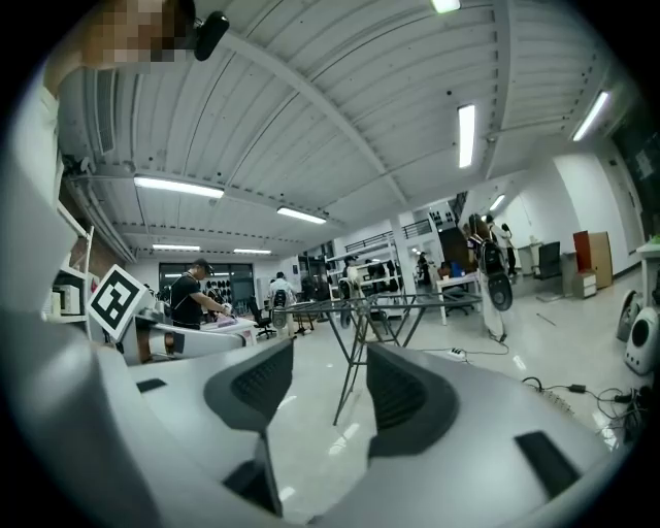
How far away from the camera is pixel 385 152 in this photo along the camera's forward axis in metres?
2.001

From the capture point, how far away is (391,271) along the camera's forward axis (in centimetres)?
348.6

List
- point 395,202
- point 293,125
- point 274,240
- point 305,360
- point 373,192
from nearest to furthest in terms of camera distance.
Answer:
1. point 293,125
2. point 305,360
3. point 373,192
4. point 395,202
5. point 274,240

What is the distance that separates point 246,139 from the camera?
1426 mm

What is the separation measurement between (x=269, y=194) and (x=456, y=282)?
366.7 centimetres

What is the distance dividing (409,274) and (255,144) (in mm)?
3966

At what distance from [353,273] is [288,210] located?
1.629m

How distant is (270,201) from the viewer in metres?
2.734

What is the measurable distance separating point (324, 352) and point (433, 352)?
5.411 ft

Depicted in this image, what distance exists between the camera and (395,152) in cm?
200.5

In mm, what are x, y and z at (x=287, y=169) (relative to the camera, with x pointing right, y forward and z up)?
(-713, 2126, 1492)

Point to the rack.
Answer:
(382, 302)

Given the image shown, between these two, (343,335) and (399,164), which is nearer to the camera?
(399,164)

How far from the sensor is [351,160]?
2.149 m

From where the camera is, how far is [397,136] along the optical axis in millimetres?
1702

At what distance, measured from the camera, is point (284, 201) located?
2.988 metres

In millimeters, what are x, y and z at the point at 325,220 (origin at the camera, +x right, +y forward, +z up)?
(-177, 3426, 1034)

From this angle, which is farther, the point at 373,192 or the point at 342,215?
the point at 342,215
